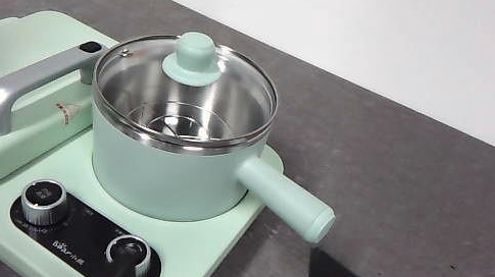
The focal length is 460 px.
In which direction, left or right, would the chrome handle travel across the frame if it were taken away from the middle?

left

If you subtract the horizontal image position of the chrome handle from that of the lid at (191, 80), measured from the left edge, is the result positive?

yes

